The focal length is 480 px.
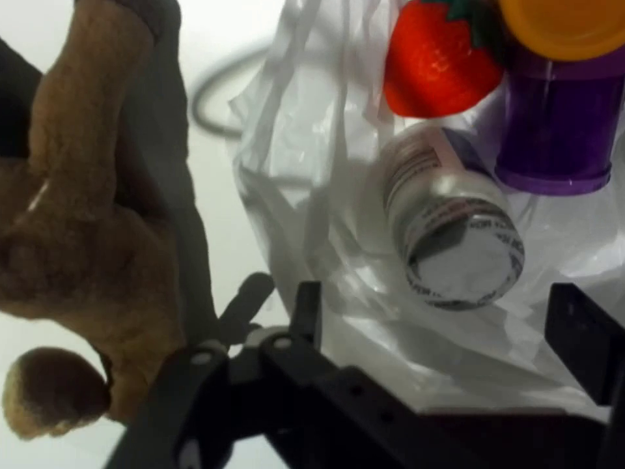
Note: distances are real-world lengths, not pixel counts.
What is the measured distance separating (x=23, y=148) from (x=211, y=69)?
0.272 ft

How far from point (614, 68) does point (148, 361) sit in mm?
231

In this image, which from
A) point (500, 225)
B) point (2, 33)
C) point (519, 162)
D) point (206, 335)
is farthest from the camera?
point (206, 335)

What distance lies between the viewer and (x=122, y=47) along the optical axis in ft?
0.575

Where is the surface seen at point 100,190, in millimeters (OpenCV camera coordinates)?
(-74, -15, 174)

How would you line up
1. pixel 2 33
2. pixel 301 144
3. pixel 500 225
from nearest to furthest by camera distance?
1. pixel 500 225
2. pixel 301 144
3. pixel 2 33

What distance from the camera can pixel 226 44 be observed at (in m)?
0.205

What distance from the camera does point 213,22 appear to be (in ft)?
0.657

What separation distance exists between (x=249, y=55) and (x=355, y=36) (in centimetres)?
6.5

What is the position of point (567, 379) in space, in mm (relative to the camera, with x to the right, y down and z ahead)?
(106, 60, 191)

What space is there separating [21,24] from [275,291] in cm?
16.8

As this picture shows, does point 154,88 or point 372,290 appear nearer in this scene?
point 372,290

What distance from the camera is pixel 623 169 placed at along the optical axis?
0.704 ft

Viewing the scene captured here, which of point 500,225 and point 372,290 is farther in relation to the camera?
point 372,290

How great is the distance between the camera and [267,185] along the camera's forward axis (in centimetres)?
16.9

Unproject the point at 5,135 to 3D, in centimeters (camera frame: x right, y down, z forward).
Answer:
(-12.2, -3.9, 20.1)

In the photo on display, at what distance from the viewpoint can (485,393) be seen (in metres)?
0.183

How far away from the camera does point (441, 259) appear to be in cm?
15.3

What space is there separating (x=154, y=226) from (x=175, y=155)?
0.035m

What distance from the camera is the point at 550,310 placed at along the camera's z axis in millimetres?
155

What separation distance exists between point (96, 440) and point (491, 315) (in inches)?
11.90

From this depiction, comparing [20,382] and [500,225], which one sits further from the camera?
[20,382]

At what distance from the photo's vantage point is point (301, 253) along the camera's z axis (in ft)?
0.579
